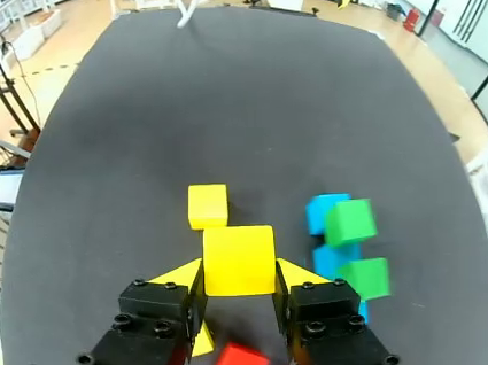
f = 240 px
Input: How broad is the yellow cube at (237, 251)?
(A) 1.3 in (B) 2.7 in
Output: A
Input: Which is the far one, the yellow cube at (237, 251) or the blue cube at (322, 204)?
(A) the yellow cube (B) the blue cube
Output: B
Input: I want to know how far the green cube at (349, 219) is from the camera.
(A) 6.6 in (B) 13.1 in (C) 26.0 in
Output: A
